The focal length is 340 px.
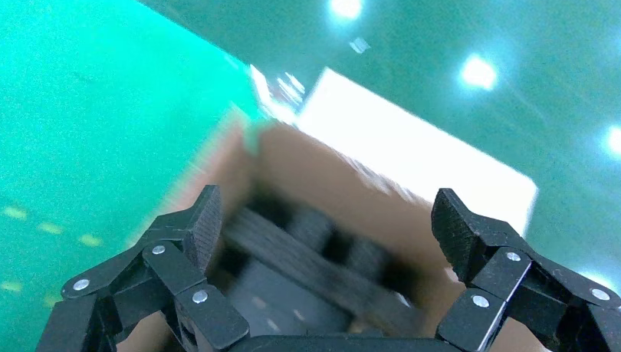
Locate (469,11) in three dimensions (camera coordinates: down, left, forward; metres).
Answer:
(-0.267, -0.257, 0.539)

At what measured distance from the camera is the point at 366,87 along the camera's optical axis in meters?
0.494

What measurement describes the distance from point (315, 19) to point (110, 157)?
35.1 cm

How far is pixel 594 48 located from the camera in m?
0.548

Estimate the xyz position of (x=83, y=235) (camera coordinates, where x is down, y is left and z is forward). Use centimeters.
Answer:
(7.3, 27.8, 40.3)

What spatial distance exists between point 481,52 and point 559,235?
297 mm

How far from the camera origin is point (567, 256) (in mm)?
473

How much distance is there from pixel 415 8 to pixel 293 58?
0.711 ft

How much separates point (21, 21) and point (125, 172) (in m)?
0.259

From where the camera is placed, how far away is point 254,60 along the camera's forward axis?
0.483 m

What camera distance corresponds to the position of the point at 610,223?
490 mm

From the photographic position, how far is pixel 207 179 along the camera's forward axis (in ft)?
0.937

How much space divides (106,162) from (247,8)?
297 mm

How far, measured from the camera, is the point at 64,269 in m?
0.393

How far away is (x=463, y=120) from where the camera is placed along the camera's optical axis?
1.637 feet

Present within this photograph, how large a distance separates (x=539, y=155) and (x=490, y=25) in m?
0.221

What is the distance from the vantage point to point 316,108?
0.478 meters

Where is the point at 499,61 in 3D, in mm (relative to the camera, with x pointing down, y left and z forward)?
(-180, -298, 526)
